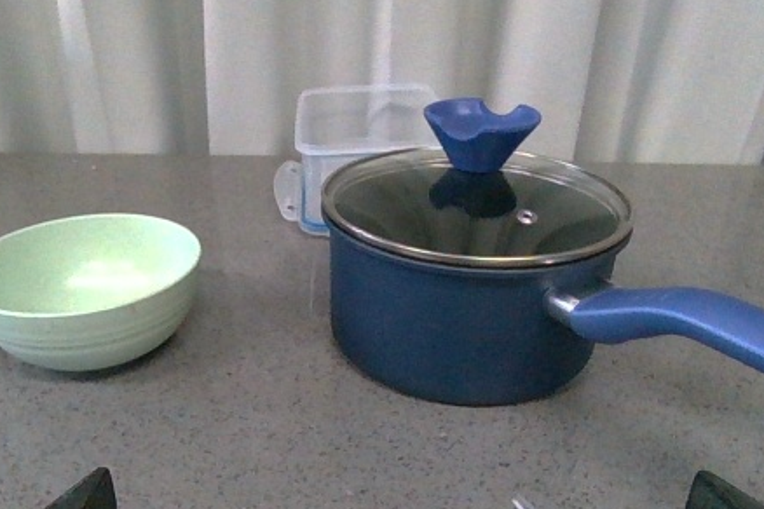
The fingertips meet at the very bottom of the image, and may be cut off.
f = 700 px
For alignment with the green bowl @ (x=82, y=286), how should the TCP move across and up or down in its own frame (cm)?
left by 16.9 cm, down by 13.0 cm
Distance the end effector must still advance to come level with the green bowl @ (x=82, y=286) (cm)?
roughly 32.7 cm
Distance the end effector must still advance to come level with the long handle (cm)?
roughly 14.4 cm
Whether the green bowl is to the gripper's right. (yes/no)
no
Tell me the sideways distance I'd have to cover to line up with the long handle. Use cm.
right by 14.1 cm
